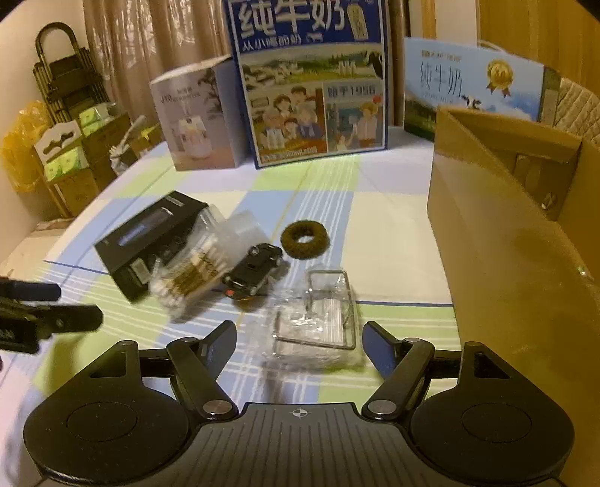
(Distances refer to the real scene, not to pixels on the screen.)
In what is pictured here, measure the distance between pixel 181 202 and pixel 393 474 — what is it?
316mm

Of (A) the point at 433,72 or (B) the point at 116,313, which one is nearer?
(B) the point at 116,313

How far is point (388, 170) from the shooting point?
15.00 inches

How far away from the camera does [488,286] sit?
0.138 metres

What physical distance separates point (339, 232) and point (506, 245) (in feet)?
0.622

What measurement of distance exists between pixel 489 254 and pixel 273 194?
0.282m

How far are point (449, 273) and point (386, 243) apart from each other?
2.99 inches

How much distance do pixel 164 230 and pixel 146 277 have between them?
0.052 m

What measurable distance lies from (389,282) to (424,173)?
0.224 m

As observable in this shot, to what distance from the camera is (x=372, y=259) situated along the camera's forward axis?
26.1 cm

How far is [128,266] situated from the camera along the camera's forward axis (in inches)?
9.43

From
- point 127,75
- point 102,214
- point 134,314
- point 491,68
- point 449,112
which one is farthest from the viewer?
point 127,75

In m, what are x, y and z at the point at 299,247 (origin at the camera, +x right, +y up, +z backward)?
(0.002, 0.012, -0.266)

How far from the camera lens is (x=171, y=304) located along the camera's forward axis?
8.61 inches

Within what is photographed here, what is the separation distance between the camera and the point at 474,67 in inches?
11.42

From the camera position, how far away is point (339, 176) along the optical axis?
1.252ft

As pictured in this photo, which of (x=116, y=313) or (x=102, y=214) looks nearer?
(x=116, y=313)

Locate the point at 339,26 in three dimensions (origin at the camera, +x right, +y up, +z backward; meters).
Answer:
(0.057, 0.322, -0.286)

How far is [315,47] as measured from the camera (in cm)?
30.7

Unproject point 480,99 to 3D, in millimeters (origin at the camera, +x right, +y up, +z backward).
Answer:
(284, 249, -316)

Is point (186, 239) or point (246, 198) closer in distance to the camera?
point (186, 239)

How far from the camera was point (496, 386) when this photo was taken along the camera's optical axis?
5.6cm

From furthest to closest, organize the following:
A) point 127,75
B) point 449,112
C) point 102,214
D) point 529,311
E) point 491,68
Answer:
point 127,75 > point 102,214 > point 491,68 > point 449,112 > point 529,311
